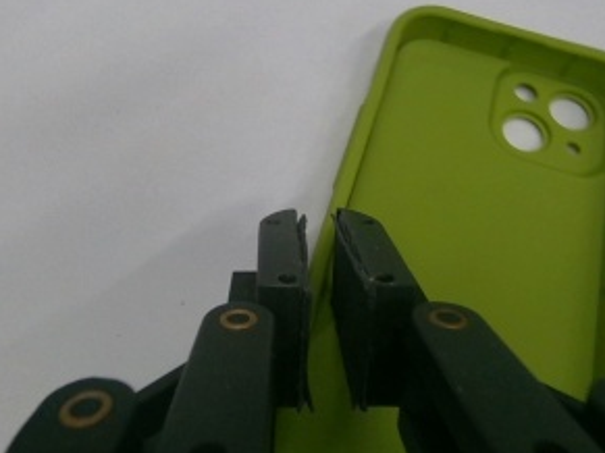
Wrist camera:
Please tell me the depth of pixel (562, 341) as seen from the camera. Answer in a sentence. By my estimate, pixel (562, 341) is 106 mm from the camera.
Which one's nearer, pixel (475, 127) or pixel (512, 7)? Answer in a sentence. Of pixel (475, 127) and pixel (512, 7), the shallower in depth is pixel (475, 127).
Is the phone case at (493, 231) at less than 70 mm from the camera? no
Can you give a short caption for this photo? Gripper poised over a green phone case
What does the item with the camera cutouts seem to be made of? It seems to be made of a soft, rubbery material such as silicone.
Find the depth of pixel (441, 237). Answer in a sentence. By my estimate, pixel (441, 237) is 111 mm from the camera.
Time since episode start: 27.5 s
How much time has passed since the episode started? 27.5 seconds have passed since the episode started.
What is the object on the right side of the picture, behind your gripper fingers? A green phone case
